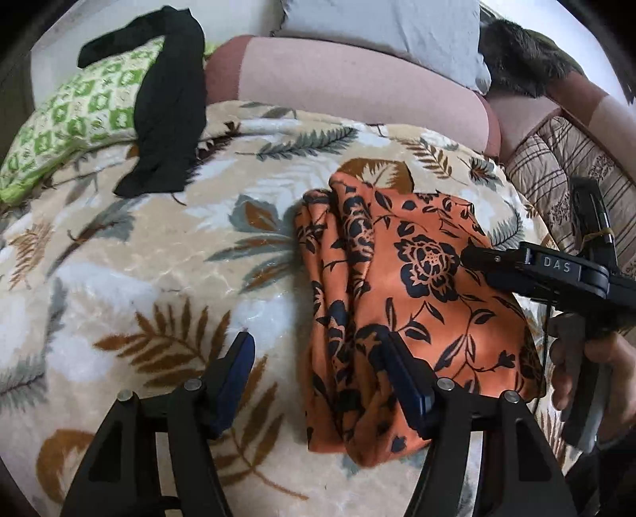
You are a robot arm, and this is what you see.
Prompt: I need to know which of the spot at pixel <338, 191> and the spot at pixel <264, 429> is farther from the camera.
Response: The spot at pixel <338, 191>.

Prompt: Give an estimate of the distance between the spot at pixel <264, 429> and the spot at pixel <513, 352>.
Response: 0.208 m.

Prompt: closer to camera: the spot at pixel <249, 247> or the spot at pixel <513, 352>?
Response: The spot at pixel <513, 352>.

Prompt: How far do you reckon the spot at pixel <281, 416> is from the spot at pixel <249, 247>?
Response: 0.158 m.

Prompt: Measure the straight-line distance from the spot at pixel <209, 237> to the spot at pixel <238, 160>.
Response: 0.155 m.

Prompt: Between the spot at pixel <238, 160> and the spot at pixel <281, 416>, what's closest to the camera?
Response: The spot at pixel <281, 416>.

